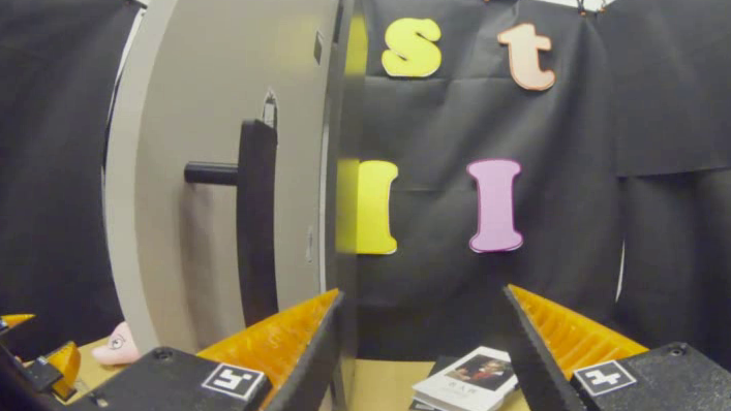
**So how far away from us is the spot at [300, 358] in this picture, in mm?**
approximately 104 mm

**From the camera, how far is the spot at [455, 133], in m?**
approximately 0.816 m

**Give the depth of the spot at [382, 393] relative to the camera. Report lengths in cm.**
approximately 65.3 cm

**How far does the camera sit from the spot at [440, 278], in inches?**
approximately 31.6 in

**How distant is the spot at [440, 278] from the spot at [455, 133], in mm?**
approximately 424 mm

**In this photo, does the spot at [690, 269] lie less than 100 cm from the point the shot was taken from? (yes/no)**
yes

